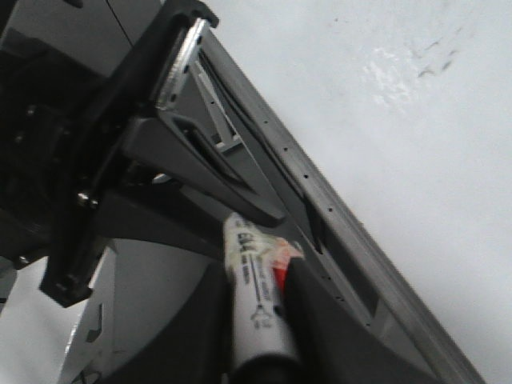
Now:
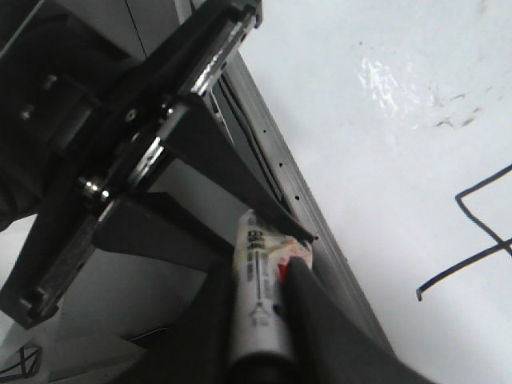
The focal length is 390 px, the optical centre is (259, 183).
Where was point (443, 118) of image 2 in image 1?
[423, 67]
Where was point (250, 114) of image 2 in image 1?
[250, 110]
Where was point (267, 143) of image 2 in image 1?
[270, 133]
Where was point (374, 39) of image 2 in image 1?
[348, 13]
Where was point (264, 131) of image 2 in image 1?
[265, 122]
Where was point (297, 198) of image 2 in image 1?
[305, 176]
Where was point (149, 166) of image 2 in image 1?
moved
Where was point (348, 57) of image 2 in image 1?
[327, 35]
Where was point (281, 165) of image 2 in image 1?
[286, 149]
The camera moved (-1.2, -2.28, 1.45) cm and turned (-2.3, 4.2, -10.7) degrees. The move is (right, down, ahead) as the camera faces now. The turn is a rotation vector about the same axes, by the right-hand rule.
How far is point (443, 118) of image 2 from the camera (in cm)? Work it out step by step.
In image 1: (423, 67)
Lens distortion: small
With the camera's turn undone = (423, 67) rotated by (2.3, -4.2, 10.7) degrees = (412, 83)
Disparity in y = 83 - 118 = -35 px
Pixels from centre = 83 - 183 = -100 px
Depth = (focal length * move down - pixels from centre * move ahead) / disparity = (390 * (-2.28) - (-100) * 1.45) / (-35) = (-889.2 - (-145)) / (-35) = -744.2 / (-35) = 21.3 cm
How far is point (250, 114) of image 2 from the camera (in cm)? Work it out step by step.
In image 1: (250, 110)
Lens distortion: small
With the camera's turn undone = (250, 110) rotated by (2.3, -4.2, 10.7) degrees = (237, 90)
Disparity in y = 90 - 114 = -24 px
Pixels from centre = 90 - 183 = -93 px
Depth = (focal length * move down - pixels from centre * move ahead) / disparity = (390 * (-2.28) - (-93) * 1.45) / (-24) = (-889.2 - (-134.85)) / (-24) = -754.35 / (-24) = 31.4 cm
